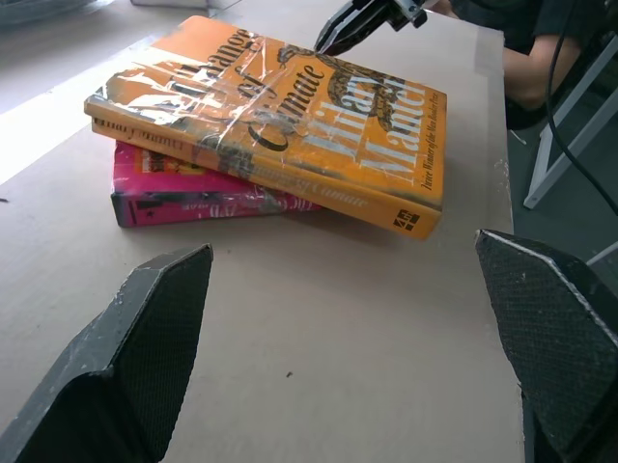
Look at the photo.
Which is the far one, the point at [431, 200] or the point at [564, 265]? Reply in plain English.
The farther one is the point at [431, 200].
What distance is the point at [54, 284] from the camera at? Reply in plain English.
Roughly 18.1 centimetres from the viewpoint.
What's the distance to the point at [309, 126] from the camera position? Reply in plain English.
Depth: 22.3 centimetres.
